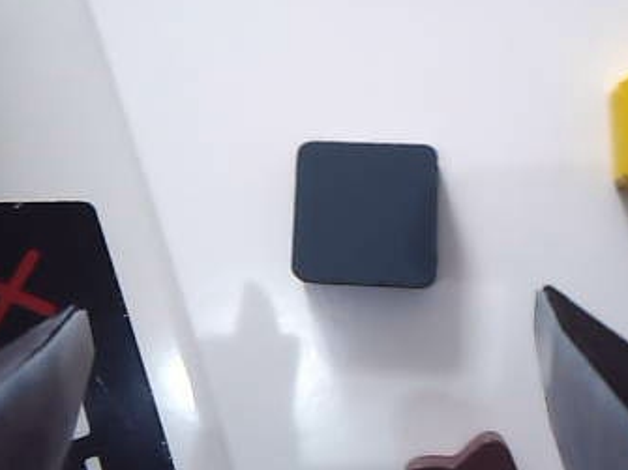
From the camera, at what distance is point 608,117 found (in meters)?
0.195

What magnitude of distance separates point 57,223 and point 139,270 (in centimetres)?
2.9

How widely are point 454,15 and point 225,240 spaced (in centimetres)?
7.8

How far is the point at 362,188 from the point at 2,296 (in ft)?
0.416

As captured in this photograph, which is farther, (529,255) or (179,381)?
(179,381)

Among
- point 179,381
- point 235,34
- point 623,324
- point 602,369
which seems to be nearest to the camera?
point 602,369

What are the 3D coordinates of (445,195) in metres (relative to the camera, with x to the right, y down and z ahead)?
(0.031, -0.009, 0.201)

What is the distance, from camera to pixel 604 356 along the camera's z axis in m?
0.110

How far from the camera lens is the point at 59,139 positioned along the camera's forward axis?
26.4cm

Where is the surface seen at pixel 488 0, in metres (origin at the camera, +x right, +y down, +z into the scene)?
(0.042, -0.057, 0.202)

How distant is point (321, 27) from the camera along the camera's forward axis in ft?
0.685

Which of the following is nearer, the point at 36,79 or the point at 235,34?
the point at 235,34

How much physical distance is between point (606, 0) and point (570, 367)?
11.5 centimetres

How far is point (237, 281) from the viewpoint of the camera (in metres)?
0.207

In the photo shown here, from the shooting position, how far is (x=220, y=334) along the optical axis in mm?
207

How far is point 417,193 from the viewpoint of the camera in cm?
18.8

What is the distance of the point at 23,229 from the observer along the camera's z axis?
0.858 ft

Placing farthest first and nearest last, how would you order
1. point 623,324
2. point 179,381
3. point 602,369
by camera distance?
point 179,381 → point 623,324 → point 602,369

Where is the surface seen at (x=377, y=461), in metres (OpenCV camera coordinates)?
(0.015, 0.052, 0.199)

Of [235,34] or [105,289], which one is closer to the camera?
[235,34]

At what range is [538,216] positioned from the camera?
0.197 metres

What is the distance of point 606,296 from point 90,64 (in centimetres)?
16.8
